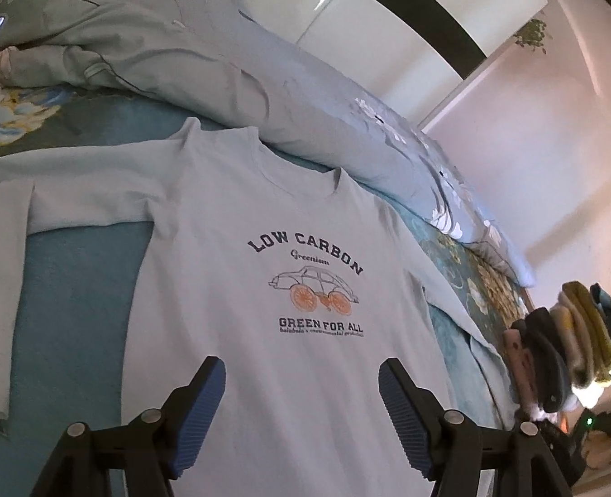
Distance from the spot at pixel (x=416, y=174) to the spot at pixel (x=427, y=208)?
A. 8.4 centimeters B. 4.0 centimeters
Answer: A
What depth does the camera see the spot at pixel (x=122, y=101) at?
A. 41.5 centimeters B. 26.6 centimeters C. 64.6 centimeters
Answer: B
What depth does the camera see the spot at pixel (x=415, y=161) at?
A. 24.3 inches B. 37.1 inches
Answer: A
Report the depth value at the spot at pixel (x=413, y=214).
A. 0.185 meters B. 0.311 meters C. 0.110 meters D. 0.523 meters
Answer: D
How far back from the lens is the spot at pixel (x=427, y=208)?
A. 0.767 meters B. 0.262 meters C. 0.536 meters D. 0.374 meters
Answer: C
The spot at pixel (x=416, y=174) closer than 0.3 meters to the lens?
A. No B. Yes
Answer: A
